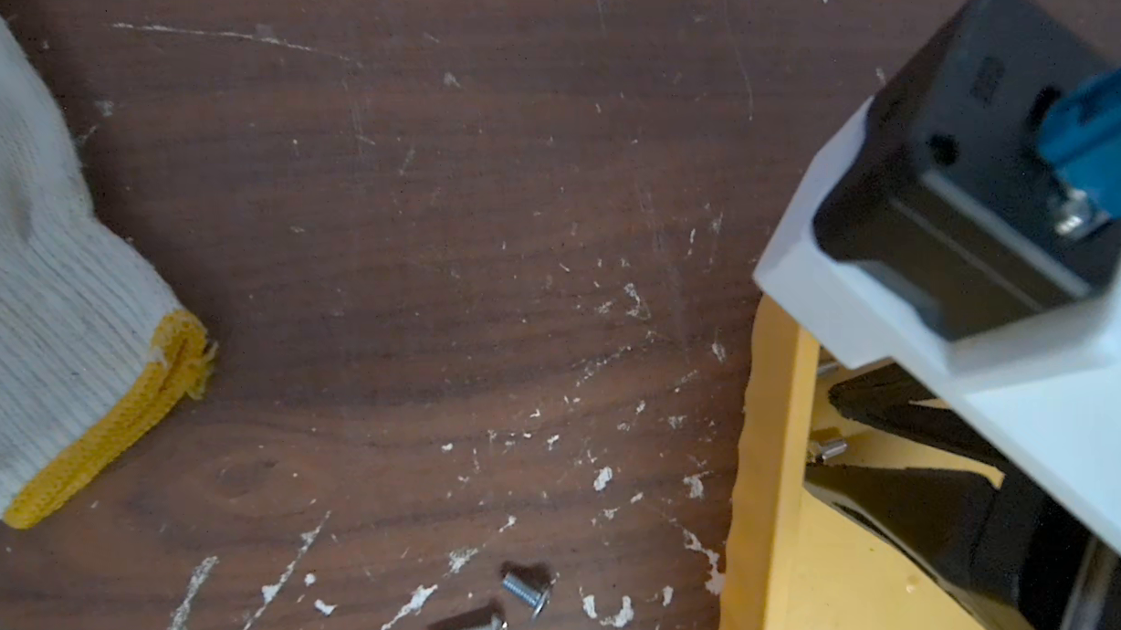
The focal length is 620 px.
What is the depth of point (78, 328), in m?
0.17
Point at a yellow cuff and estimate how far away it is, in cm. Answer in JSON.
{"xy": [179, 369], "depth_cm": 17.3}
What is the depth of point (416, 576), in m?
0.19
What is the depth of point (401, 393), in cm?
19.3
